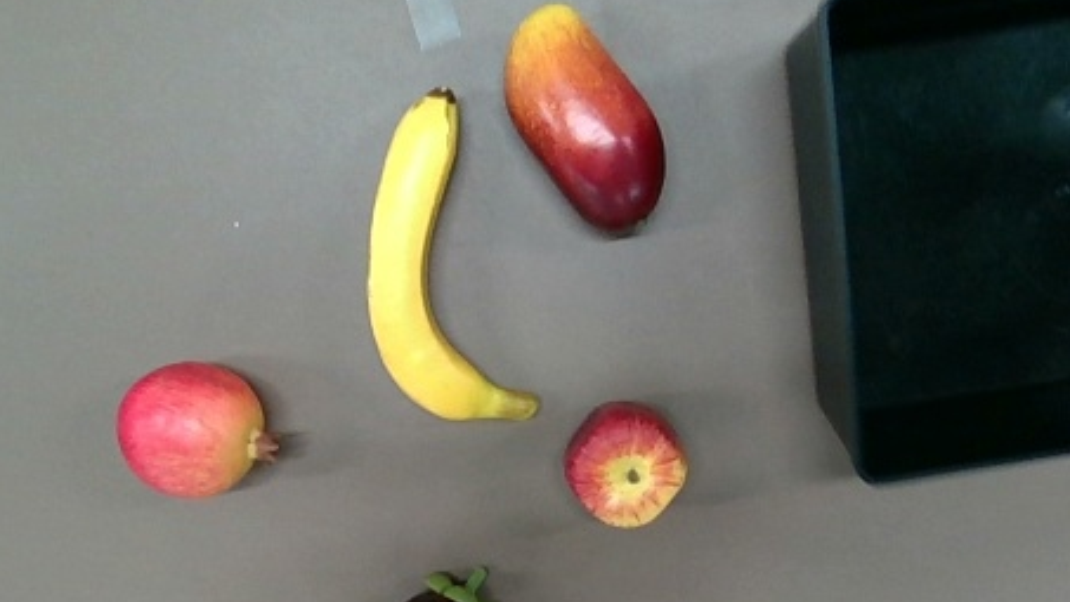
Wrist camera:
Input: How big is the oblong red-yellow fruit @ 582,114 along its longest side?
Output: 11.5 cm
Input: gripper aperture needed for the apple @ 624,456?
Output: 6.5 cm
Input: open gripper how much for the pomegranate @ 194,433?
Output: 7.7 cm
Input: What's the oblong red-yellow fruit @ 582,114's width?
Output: 6.1 cm
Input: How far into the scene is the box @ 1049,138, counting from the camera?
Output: 51.8 cm
